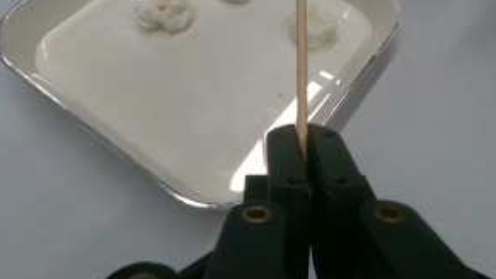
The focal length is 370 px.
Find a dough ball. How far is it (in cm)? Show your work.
Location: (164, 9)
Opposite edges: (135, 8), (191, 14)
Size in the image = sqrt((191 - 135)**2 + (14 - 8)**2) = 56 px
Actual size ~ 2.7 cm
Depth = focal length * actual size / size in the image = 370 * 2.7 / 56 = 17.8 cm
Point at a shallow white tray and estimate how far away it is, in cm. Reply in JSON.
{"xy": [181, 96], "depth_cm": 17.2}
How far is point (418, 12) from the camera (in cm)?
20.8
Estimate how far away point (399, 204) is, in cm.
7.1
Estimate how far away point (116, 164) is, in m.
0.16
